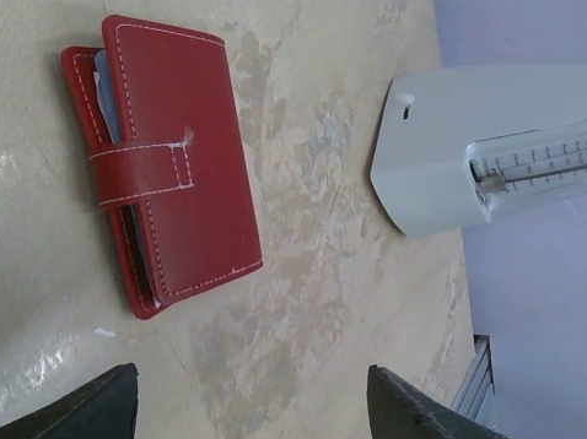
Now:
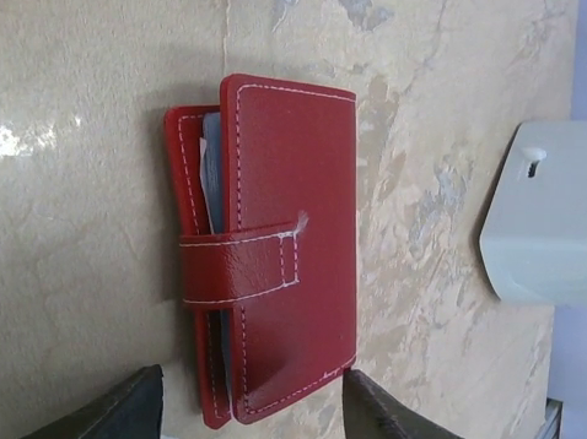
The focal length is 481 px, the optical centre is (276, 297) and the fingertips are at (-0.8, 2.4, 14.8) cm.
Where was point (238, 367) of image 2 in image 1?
[153, 255]
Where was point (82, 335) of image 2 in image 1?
[17, 235]
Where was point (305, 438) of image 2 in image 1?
[233, 345]
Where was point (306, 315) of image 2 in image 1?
[206, 217]
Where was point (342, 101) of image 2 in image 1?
[210, 43]
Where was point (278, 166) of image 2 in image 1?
[160, 90]
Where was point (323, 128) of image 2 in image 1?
[197, 63]
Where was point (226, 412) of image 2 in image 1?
[152, 306]
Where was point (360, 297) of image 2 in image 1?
[263, 218]
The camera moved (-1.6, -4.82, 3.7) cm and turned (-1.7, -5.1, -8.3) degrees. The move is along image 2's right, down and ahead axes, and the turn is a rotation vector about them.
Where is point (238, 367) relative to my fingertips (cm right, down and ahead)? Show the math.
Same point in image 1: (153, 255)
Lens distortion: small
Corrected for the turn = (153, 255) rotated by (1.7, 5.1, 8.3) degrees = (205, 227)
Parallax in y = 227 - 367 = -140 px
Pixels from centre = 227 - 297 = -70 px
Depth = (focal length * move down - pixels from centre * move ahead) / parallax = (481 * (-4.82) - (-70) * 3.7) / (-140) = (-2318.42 - (-259)) / (-140) = -2059.42 / (-140) = 14.7 cm
Right of the camera = (x - centre x) * depth / focal length = (238 - 276) * 14.7 / 481 = -1.2 cm
Down from the camera = (y - centre y) * depth / focal length = (367 - 297) * 14.7 / 481 = 2.1 cm
Offset = (right, down, depth) - fingertips = (-1.2, 2.1, 14.7) - (-0.8, 2.4, 14.8) = (-0.4, -0.3, -0.1) cm
If I closed now, would that point be between the fingertips? yes
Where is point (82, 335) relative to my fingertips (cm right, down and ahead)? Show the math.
Same point in image 1: (17, 235)
Lens distortion: small
Corrected for the turn = (17, 235) rotated by (1.7, 5.1, 8.3) degrees = (81, 191)
Parallax in y = 191 - 335 = -144 px
Pixels from centre = 191 - 297 = -106 px
Depth = (focal length * move down - pixels from centre * move ahead) / parallax = (481 * (-4.82) - (-106) * 3.7) / (-144) = (-2318.42 - (-392.2)) / (-144) = -1926.22 / (-144) = 13.4 cm
Right of the camera = (x - centre x) * depth / focal length = (82 - 276) * 13.4 / 481 = -5.4 cm
Down from the camera = (y - centre y) * depth / focal length = (335 - 297) * 13.4 / 481 = 1.1 cm
Offset = (right, down, depth) - fingertips = (-5.4, 1.1, 13.4) - (-0.8, 2.4, 14.8) = (-4.6, -1.3, -1.4) cm
If I closed now, would that point be between the fingertips? no
